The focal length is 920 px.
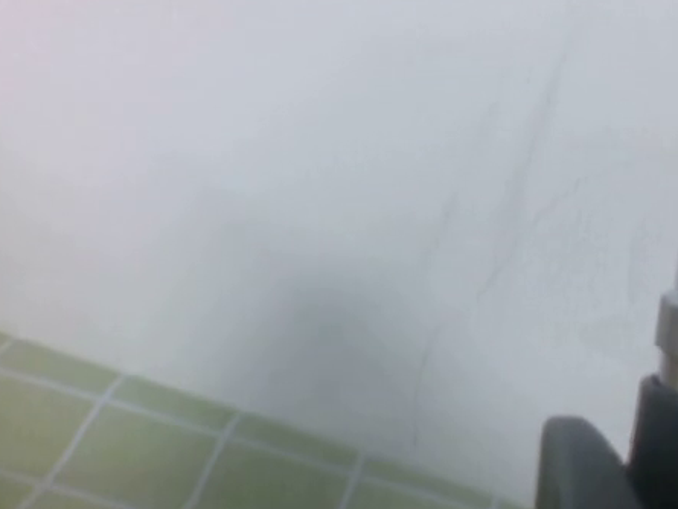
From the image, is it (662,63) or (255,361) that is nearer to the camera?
(662,63)

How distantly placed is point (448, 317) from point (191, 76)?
11.0 centimetres

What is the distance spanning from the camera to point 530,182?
0.861ft

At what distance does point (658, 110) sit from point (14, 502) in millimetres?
230

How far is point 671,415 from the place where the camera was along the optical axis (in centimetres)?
10.8

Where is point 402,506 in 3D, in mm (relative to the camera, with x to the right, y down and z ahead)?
(22, 85, 308)

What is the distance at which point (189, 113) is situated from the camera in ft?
0.98

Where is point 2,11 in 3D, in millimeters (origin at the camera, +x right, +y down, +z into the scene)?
(-110, -79, 310)

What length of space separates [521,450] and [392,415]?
46 millimetres

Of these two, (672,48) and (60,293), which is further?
(60,293)

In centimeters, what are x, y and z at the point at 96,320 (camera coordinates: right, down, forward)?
(-9.3, 2.6, 35.5)

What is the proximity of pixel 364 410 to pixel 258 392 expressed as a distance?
42 millimetres

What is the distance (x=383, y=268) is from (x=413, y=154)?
4.1 cm

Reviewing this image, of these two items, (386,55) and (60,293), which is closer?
(386,55)

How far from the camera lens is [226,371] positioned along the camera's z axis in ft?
1.12

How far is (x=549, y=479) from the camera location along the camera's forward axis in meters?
0.10

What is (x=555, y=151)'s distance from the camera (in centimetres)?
25.6

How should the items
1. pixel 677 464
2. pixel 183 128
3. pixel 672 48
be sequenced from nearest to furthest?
pixel 677 464, pixel 672 48, pixel 183 128

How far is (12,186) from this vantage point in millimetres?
341

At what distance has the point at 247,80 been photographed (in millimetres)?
284

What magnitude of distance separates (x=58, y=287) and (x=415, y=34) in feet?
0.58

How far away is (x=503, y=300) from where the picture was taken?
28.3 cm

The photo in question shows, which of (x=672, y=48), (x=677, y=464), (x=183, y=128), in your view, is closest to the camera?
(x=677, y=464)
